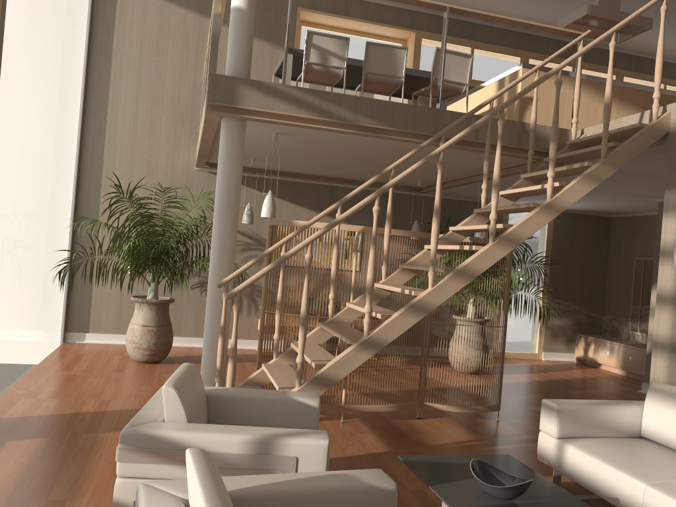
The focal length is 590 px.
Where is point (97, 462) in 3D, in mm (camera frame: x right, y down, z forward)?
(-1469, 1276, 3575)

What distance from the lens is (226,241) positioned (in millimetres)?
4676

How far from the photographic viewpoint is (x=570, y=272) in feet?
30.8

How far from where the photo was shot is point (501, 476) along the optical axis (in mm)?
2885

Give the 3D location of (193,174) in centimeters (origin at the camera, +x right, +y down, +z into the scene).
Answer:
(-194, -106, 785)

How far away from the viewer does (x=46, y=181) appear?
5.86m

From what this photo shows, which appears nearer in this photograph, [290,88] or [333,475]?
[333,475]

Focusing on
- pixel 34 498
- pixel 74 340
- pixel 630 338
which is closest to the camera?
pixel 34 498

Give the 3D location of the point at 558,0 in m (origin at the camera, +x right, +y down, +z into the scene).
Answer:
(3.01, -3.46, 7.99)

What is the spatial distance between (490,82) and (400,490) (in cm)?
513

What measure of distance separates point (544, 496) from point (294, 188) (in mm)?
5986

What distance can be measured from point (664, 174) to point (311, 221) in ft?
11.4

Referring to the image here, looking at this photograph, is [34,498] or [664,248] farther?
[664,248]

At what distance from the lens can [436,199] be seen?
12.7 ft

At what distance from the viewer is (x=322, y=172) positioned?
25.9 feet

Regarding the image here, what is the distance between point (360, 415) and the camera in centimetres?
512

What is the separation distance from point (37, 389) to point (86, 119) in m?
3.81

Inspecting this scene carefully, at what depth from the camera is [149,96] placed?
25.2ft

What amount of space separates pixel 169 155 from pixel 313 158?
218cm

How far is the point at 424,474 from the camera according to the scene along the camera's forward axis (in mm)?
2984

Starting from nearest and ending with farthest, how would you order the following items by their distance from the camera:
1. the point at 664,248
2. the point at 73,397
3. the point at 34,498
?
the point at 34,498 < the point at 664,248 < the point at 73,397

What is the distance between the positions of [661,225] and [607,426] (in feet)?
14.6

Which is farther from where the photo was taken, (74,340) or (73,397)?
(74,340)
